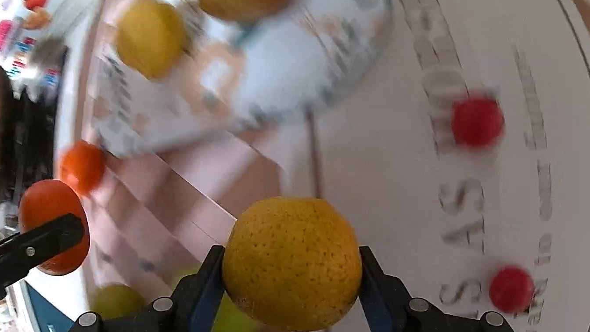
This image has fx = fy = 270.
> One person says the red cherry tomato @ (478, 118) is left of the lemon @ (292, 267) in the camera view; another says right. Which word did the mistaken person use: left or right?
left
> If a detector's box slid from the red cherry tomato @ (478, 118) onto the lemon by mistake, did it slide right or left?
left
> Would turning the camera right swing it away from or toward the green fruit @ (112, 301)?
away from
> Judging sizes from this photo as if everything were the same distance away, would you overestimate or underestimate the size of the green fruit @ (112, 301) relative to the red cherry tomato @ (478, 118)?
underestimate
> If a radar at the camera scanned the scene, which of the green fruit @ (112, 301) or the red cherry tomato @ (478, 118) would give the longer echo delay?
the green fruit
